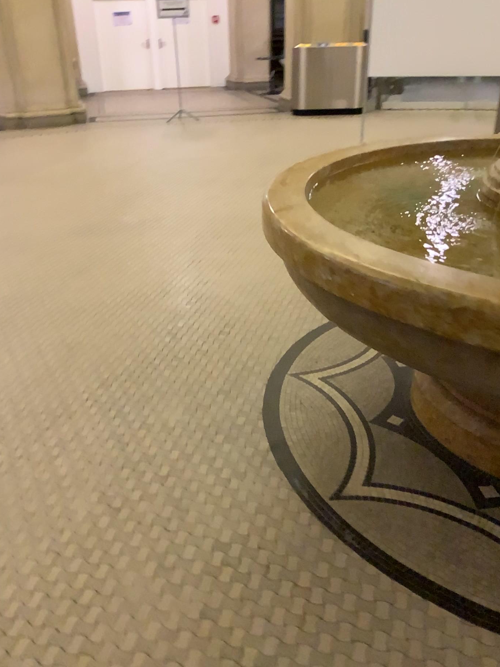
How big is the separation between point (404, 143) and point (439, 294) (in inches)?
61.7

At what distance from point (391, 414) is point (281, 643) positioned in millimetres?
980

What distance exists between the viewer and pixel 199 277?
3.31 metres

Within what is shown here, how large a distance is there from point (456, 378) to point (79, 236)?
3.31 metres

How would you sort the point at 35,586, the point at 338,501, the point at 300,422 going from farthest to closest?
the point at 300,422, the point at 338,501, the point at 35,586

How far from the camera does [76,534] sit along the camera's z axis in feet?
5.30

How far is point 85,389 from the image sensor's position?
2.28 m

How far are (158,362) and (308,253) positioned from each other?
1268 mm

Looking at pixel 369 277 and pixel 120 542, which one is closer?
pixel 369 277

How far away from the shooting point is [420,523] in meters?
1.63

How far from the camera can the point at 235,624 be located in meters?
1.36

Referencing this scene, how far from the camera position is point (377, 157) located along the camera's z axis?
2325mm

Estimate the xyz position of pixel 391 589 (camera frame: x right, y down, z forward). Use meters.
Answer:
(0.35, 0.63, 1.44)

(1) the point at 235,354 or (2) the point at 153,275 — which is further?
(2) the point at 153,275

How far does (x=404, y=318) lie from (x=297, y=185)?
2.86ft

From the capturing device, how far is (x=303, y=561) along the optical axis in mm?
1519

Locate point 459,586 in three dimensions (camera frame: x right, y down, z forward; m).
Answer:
(0.52, 0.62, 1.44)

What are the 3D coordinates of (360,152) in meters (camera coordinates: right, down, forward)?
(0.44, -0.72, 2.30)

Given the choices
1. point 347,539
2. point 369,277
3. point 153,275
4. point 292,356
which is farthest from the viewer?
point 153,275

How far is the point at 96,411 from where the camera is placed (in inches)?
84.4

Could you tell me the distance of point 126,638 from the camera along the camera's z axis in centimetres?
134

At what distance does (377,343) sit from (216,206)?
11.4ft
